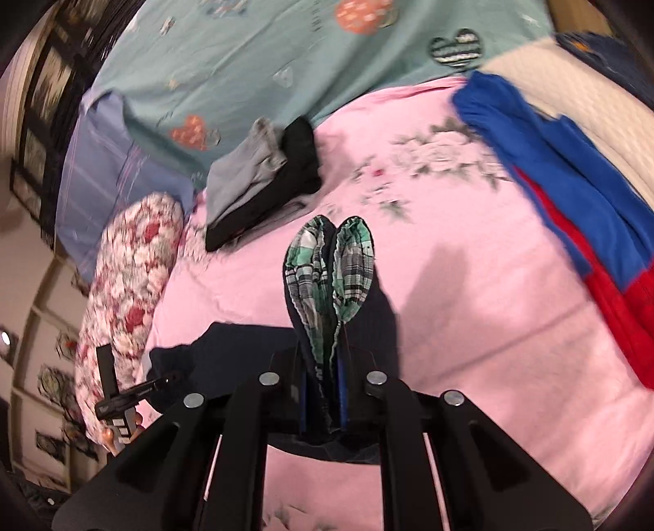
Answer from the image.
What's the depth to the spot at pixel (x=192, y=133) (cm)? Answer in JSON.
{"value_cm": 59.1}
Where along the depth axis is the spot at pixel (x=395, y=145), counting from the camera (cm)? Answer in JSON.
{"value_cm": 39.7}
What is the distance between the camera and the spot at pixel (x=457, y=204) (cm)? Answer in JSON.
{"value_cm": 28.7}
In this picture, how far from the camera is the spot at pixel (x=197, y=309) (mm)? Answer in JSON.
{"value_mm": 473}
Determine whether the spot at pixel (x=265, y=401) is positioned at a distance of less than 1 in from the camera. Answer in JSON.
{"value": false}
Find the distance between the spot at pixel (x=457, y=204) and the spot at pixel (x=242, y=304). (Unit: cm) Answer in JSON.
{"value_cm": 35.8}
